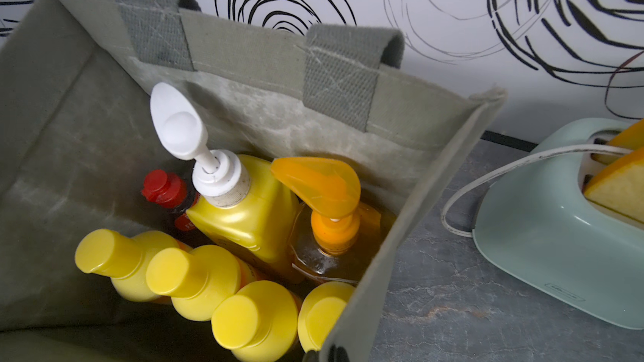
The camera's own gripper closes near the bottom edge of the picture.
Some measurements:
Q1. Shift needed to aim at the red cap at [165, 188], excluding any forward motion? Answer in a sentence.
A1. It needs 5.4 in to the left and 0.4 in up.

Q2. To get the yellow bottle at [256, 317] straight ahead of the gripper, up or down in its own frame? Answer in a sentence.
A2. In gripper coordinates, the vertical direction toward the yellow bottle at [256, 317] is down.

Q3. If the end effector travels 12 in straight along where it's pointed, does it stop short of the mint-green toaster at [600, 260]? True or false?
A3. False.

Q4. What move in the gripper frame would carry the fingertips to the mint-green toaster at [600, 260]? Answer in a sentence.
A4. Using the gripper's own axes, the move from the fingertips to the mint-green toaster at [600, 260] is 10.2 in to the right, 2.1 in down and 5.4 in forward.

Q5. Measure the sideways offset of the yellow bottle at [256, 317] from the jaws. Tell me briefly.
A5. Looks like 1.5 in to the left.

